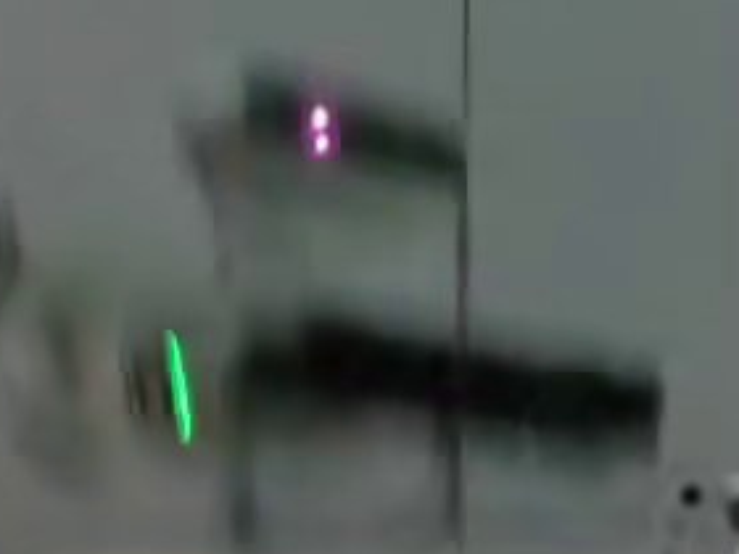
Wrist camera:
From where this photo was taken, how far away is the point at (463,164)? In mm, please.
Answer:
about 801 millimetres
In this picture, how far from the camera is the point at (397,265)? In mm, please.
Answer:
about 816 millimetres
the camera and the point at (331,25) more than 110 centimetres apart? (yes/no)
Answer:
no
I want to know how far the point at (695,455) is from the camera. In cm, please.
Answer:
about 84.6 centimetres
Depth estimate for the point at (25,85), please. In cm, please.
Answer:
about 77.7 centimetres
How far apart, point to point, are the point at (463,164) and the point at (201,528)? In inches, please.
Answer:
about 9.1 inches
